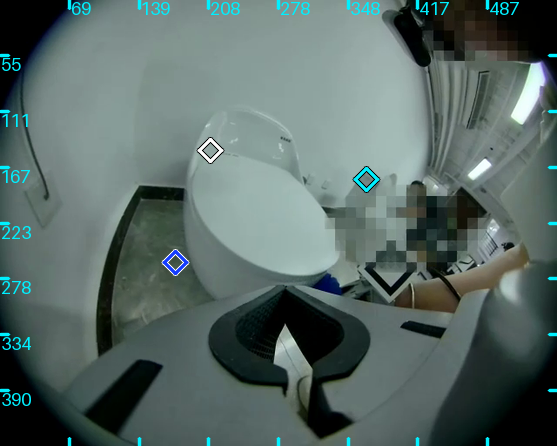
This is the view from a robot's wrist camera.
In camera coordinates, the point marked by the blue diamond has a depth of 0.472 meters.
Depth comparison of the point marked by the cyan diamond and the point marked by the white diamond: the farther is the point marked by the cyan diamond.
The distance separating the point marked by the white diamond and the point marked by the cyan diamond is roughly 1.246 meters.
